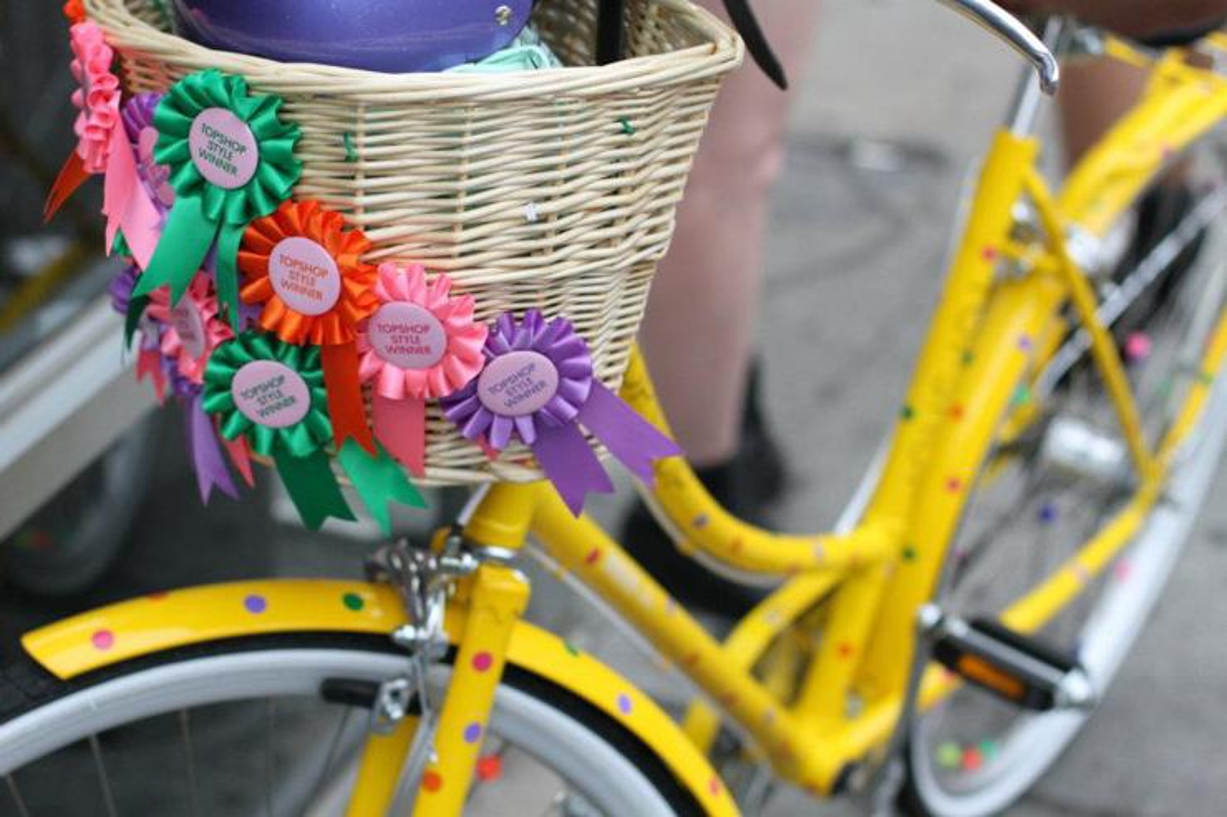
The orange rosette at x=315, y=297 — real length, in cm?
13.2
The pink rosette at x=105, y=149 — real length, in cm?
12.9
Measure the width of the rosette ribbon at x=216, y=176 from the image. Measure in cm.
6.7
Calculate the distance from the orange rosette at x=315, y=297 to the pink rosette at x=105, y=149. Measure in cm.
13.9
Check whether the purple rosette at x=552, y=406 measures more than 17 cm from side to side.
no
